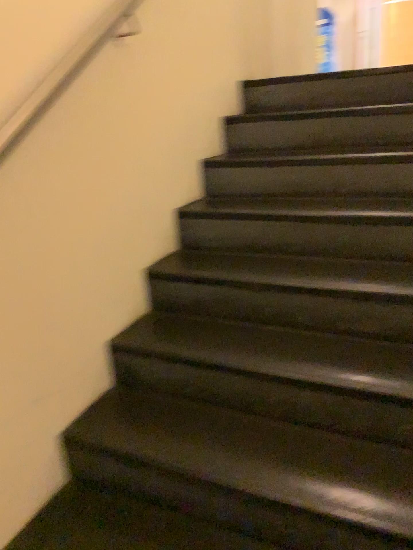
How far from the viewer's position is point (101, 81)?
4.48 feet

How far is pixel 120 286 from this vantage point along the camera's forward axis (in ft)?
5.10

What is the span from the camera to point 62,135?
49.0 inches

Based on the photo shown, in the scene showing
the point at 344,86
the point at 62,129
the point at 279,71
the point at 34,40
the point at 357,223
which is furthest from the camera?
the point at 279,71

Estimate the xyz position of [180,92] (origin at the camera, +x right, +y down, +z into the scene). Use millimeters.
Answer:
(-99, -705, 1823)

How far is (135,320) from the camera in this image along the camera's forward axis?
1657 millimetres

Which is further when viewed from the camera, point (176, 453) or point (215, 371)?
point (215, 371)

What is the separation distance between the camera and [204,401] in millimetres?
1449

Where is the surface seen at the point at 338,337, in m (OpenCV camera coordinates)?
(0.42, 0.22, 1.46)

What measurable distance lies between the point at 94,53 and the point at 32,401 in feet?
3.11

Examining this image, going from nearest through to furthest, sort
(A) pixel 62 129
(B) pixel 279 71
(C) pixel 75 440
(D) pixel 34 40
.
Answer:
(D) pixel 34 40, (A) pixel 62 129, (C) pixel 75 440, (B) pixel 279 71

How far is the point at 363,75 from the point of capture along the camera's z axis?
7.22 feet

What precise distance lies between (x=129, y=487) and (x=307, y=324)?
29.2 inches

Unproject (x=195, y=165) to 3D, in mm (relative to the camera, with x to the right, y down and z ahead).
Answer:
(-43, -450, 1987)

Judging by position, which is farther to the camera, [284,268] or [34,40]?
[284,268]

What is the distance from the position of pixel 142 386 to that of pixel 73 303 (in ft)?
1.31

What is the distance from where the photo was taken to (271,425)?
4.36ft

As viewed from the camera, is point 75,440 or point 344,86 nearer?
point 75,440

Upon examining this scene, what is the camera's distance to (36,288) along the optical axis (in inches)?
47.4

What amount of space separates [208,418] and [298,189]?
1.03m

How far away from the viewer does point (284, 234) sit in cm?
174

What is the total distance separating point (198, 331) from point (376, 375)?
605 millimetres

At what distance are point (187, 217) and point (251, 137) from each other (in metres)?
0.59
